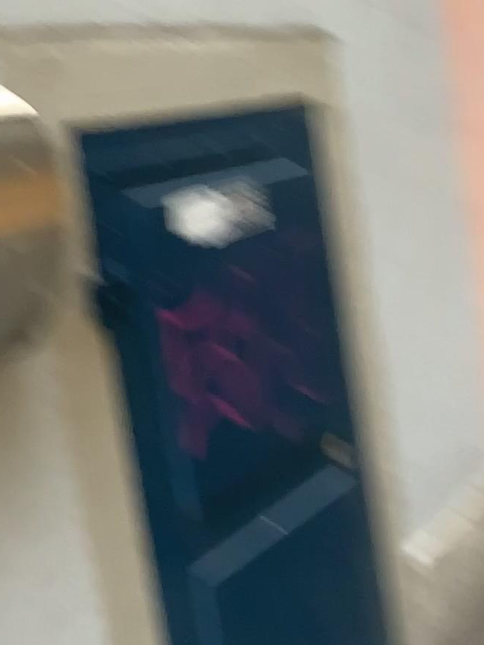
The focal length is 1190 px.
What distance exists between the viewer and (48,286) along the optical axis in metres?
1.46

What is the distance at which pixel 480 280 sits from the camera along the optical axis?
111 inches

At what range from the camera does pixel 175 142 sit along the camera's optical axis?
1.80m

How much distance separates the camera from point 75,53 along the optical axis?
1.61m

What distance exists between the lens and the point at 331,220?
7.18 feet

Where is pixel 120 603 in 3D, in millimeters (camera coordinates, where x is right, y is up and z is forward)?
(-166, -383, 1614)

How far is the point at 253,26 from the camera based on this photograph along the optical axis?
201cm

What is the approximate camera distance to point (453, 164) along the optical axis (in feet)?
8.95

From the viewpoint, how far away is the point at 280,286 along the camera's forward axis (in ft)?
6.60

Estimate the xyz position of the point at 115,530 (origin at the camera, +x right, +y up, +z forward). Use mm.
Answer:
(-174, -284, 1614)

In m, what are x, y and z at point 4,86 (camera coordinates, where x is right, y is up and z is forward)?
(-0.29, 0.29, 1.47)

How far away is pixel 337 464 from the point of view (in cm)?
215
